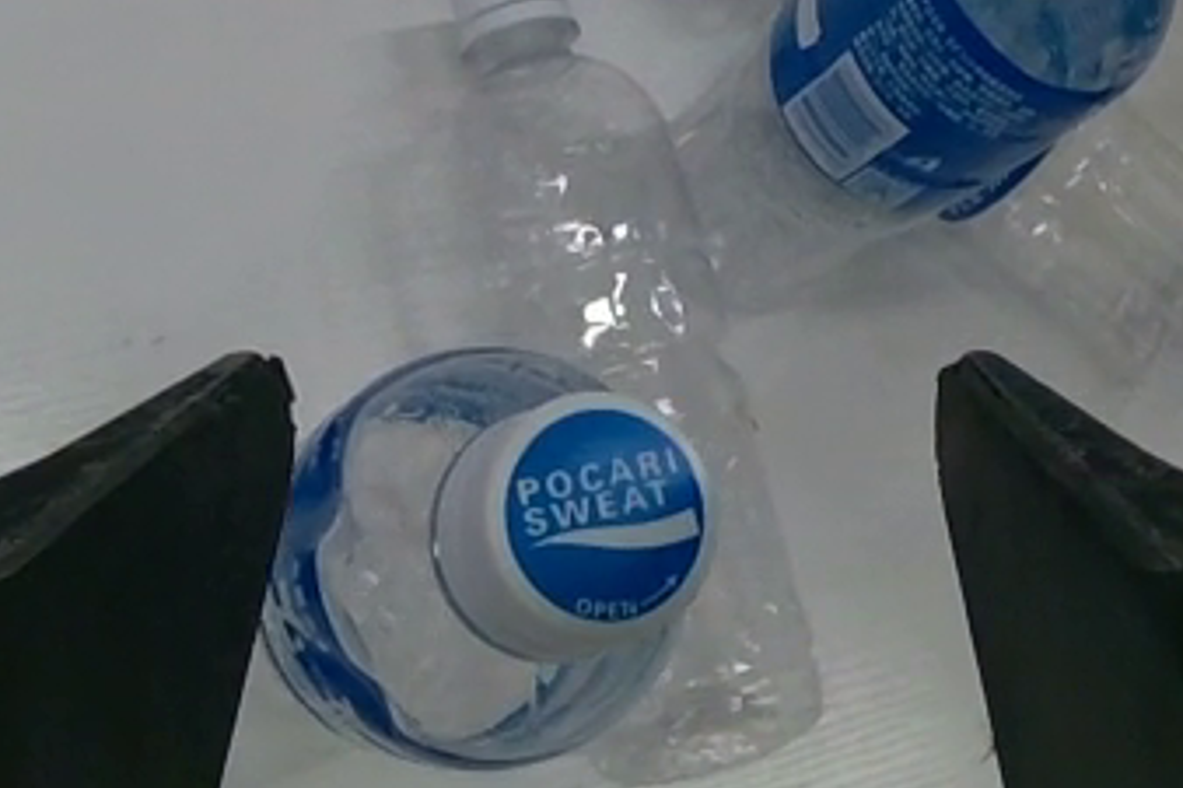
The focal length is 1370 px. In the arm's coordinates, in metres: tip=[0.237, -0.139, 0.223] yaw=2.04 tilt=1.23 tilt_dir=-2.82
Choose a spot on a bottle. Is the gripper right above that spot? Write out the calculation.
Bottle: pixel (491, 551)
Spot straight below the gripper: (582, 387)
Offset right in the picture ≈ -0.009 m
Offset up in the picture ≈ -0.019 m
Picture right, in the arm's axes = (cos(yaw), sin(yaw)) = (cos(2.04), sin(2.04)) = (-0.452, 0.892)
Picture up, in the arm's axes = (-sin(yaw), cos(yaw)) = (-0.892, -0.452)
Move = offset right * picture right + offset up * picture up = -0.009 * (-0.452, 0.892) + (-0.019) * (-0.892, -0.452) = (0.021, 0.001) m
New position = tip + move = (0.237, -0.139) + (0.021, 0.001) = (0.258, -0.138) m
Length of the move = sqrt(0.021^2 + 0.001^2) = 0.021 m
Lined up (within 0.02 m)? 0.021 >= 0.02, so no
